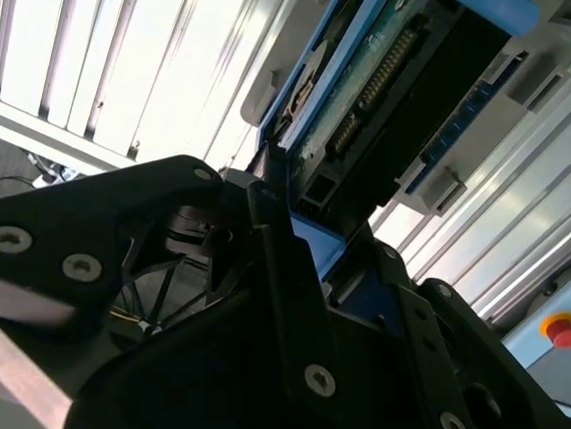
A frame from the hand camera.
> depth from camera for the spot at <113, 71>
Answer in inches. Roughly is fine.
13 inches
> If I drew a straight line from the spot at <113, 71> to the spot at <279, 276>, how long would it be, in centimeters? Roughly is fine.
30 centimeters
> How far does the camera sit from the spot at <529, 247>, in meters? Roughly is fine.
0.42 meters
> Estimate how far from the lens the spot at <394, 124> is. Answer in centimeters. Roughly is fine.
11 centimeters
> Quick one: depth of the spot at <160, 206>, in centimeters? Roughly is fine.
9 centimeters
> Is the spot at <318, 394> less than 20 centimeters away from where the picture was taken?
yes
